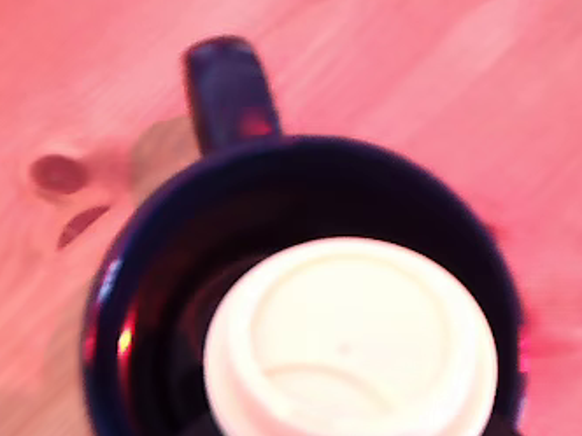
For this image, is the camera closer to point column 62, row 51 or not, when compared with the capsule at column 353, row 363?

no

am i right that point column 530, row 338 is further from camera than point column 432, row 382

yes

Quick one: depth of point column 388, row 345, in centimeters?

Approximately 9 centimetres.

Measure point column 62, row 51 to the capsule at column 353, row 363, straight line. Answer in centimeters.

My estimate is 19 centimetres.

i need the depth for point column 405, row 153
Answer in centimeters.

Roughly 25 centimetres from the viewpoint.

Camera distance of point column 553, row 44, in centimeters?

It's roughly 26 centimetres from the lens.

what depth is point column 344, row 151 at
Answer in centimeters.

That's 16 centimetres.

